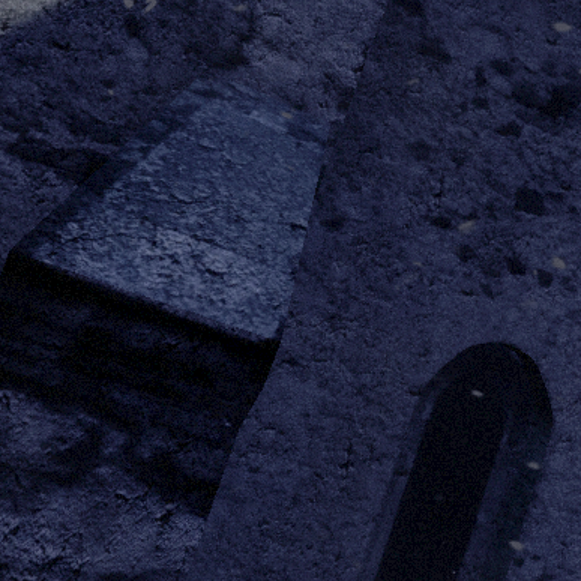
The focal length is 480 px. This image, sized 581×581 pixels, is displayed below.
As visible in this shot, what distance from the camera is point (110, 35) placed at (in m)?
2.41

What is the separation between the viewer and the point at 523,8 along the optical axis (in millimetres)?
2960

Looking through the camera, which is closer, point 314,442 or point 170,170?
point 170,170

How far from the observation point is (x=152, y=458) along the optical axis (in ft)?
4.41

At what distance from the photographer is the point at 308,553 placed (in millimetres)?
2998

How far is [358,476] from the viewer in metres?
3.00

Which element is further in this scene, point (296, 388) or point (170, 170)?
point (296, 388)

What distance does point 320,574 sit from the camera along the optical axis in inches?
119

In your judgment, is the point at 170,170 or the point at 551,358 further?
the point at 551,358

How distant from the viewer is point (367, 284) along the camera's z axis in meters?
2.95

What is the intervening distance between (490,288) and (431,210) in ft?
2.12

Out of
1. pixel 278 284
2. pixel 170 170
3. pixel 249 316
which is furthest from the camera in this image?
pixel 170 170

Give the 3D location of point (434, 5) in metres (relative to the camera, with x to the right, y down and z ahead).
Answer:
(0.93, -1.83, 2.91)

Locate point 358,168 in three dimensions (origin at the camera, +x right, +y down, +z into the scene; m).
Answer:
(0.43, -0.76, 2.91)

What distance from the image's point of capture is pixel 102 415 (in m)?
1.32

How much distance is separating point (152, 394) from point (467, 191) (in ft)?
7.95

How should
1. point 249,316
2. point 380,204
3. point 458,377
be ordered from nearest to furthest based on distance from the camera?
1. point 249,316
2. point 380,204
3. point 458,377

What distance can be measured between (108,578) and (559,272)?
2.99 metres

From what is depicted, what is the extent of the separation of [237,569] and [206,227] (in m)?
2.34

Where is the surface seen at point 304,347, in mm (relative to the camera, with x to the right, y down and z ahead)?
(96, 339, 2936)

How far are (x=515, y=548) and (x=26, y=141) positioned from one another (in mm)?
3730

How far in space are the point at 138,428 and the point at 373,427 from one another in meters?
1.96

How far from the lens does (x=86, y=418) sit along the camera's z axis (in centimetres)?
132
